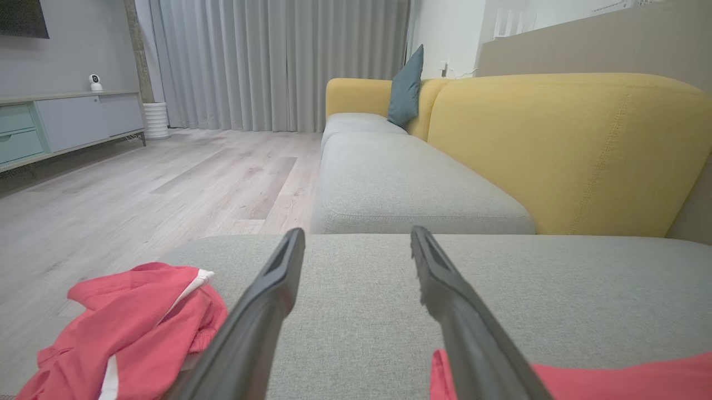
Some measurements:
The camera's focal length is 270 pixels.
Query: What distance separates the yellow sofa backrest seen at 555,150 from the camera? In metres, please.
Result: 0.673 m
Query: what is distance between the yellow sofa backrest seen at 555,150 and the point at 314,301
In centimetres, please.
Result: 71.1 cm
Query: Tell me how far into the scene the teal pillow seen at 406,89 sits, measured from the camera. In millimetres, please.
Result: 1819 mm
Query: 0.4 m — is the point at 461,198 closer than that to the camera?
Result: no
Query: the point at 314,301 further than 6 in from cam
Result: yes
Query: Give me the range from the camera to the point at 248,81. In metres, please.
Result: 3.419 m
